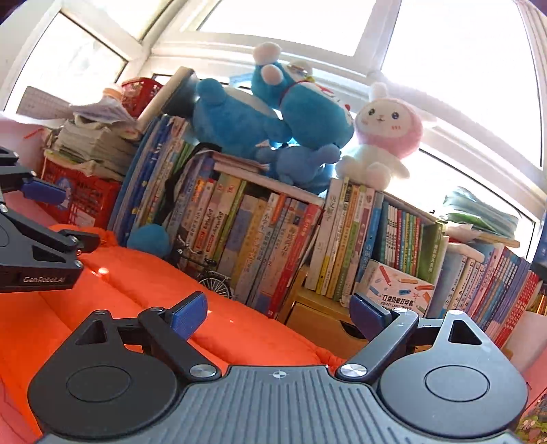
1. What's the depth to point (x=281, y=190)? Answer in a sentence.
The distance from the camera to point (x=281, y=190) is 404 mm.
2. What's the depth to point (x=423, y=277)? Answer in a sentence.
The distance from the camera to point (x=423, y=277) is 417 mm.
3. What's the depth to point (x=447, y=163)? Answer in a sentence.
The distance from the camera to point (x=447, y=163) is 529 mm.
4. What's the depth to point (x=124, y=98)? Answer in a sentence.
The distance from the camera to point (x=124, y=98) is 421 mm.
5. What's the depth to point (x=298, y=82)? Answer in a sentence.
The distance from the camera to point (x=298, y=82) is 413 mm.
